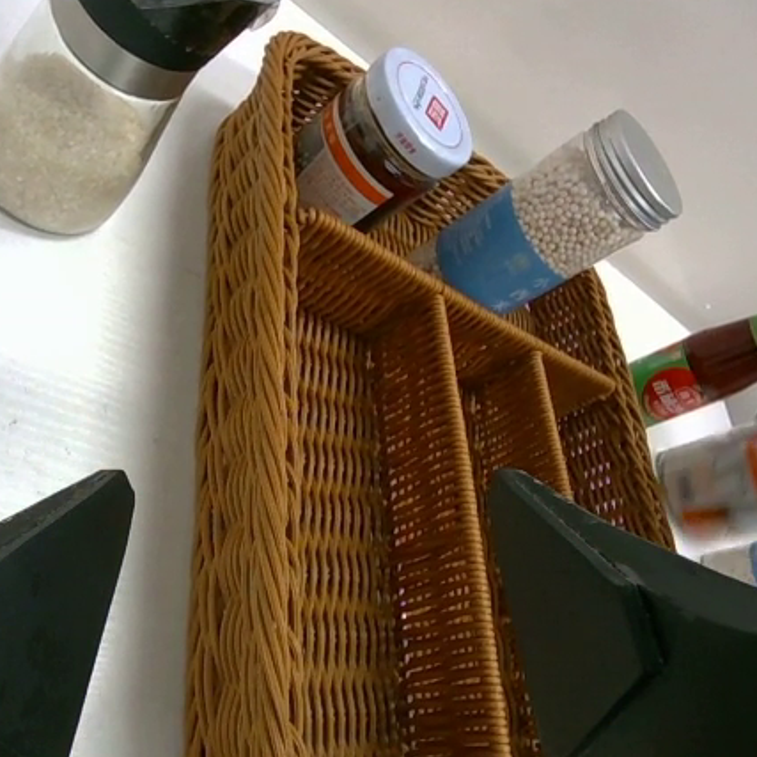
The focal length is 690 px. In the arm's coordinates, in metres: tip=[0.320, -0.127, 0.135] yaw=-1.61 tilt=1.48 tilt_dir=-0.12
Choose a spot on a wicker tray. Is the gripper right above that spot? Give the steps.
Wicker tray: pixel (355, 681)
Where the gripper would land: (71, 609)
Error right in the picture ≈ 0.120 m
Error up in the picture ≈ -0.007 m
Picture right, in the arm's axes = (cos(yaw), sin(yaw)) = (cos(-1.61), sin(-1.61)) = (-0.039, -0.999)
Picture up, in the arm's axes = (-sin(yaw), cos(yaw)) = (0.999, -0.039)
Move = error right × picture right + error up × picture up = 0.120 × (-0.039, -0.999) + (-0.007) × (0.999, -0.039) = (-0.012, -0.120) m
Target = tip + move = (0.320, -0.127) + (-0.012, -0.120) = (0.308, -0.247) m
Length of the move = √((-0.012)² + (-0.120)²) = 0.121 m
Lined up (within 0.02 m)? 0.121 ≥ 0.02, so no
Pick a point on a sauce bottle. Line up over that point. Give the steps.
Sauce bottle: pixel (718, 362)
Where the gripper would land: (71, 609)
Error right in the picture ≈ 0.378 m
Error up in the picture ≈ 0.223 m
Picture right, in the arm's axes = (cos(yaw), sin(yaw)) = (cos(-1.61), sin(-1.61)) = (-0.039, -0.999)
Picture up, in the arm's axes = (-sin(yaw), cos(yaw)) = (0.999, -0.039)
Move = error right × picture right + error up × picture up = 0.378 × (-0.039, -0.999) + 0.223 × (0.999, -0.039) = (0.208, -0.386) m
Target = tip + move = (0.320, -0.127) + (0.208, -0.386) = (0.528, -0.513) m
Length of the move = √(0.208² + (-0.386)²) = 0.438 m
Lined up before the move (within 0.02 m)? 0.438 ≥ 0.02, so no
